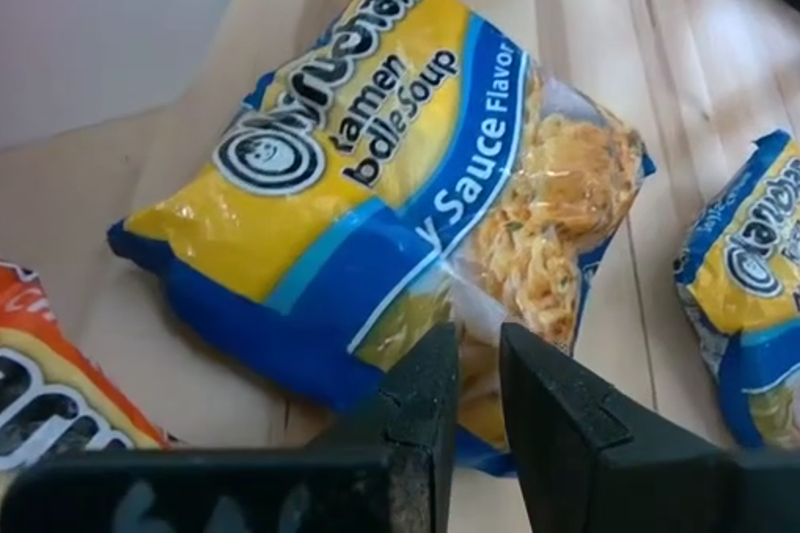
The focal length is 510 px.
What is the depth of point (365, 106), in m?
0.129
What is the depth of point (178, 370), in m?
0.112
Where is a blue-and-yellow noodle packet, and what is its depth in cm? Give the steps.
Location: (406, 200)
Edges: (246, 104), (571, 349)
Size in the image = sqrt((571 - 246)^2 + (349 - 104)^2) = 407 px
True size: about 10.2 cm
Distance from the camera = focal length * true size / size in the image = 510 * 10.2 / 407 = 12.8 cm
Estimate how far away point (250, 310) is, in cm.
10.3
